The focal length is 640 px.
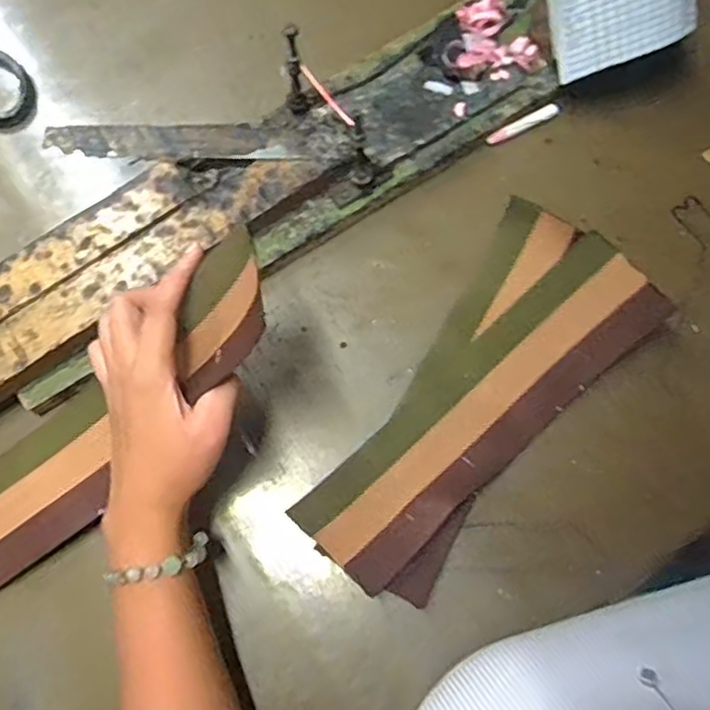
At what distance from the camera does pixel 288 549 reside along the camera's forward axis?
1.417ft

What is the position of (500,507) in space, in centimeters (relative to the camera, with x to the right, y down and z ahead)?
(9.8, 10.3, 43.5)

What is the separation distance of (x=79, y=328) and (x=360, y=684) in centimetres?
29.6

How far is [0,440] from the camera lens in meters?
0.459

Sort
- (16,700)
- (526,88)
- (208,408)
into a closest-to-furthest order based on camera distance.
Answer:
(208,408)
(16,700)
(526,88)

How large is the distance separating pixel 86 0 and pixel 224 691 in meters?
0.548

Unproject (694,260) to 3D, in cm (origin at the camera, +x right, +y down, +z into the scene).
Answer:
(25.1, -7.0, 47.6)

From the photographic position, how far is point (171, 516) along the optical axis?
0.359 m

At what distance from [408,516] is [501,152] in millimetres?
284

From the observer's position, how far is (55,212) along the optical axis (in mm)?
502

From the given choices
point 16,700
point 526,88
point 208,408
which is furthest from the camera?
point 526,88

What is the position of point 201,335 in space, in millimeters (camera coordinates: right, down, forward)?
(-88, -11, 369)

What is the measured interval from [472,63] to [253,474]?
13.75 inches

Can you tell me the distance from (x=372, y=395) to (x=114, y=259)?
19.8 centimetres

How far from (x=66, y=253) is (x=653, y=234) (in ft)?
1.380

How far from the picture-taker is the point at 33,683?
0.419 meters

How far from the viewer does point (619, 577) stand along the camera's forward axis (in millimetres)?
422

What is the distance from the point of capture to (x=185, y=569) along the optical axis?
0.363 metres

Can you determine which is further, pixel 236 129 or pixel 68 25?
pixel 68 25

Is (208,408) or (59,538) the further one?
(59,538)

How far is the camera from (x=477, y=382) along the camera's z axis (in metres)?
0.451

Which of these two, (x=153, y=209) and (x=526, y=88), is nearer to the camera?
(x=153, y=209)

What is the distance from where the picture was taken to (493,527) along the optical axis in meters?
0.432
